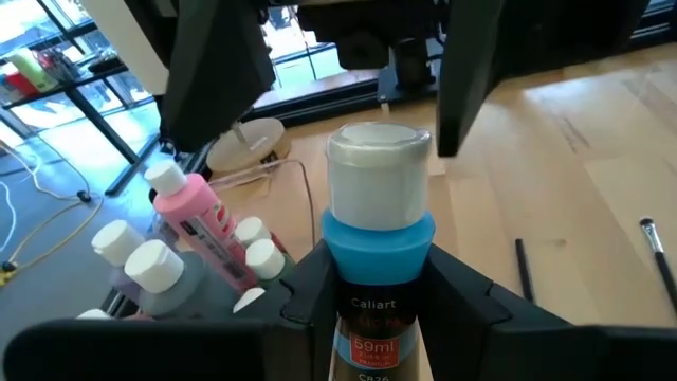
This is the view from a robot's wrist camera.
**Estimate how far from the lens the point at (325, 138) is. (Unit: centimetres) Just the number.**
56.1

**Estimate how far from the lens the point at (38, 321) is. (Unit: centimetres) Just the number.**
173.5

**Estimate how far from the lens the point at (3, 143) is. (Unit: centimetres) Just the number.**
362.2

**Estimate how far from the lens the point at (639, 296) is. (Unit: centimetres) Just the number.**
26.1

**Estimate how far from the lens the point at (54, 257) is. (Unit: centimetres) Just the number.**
209.6

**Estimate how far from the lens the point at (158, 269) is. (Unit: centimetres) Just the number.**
20.9

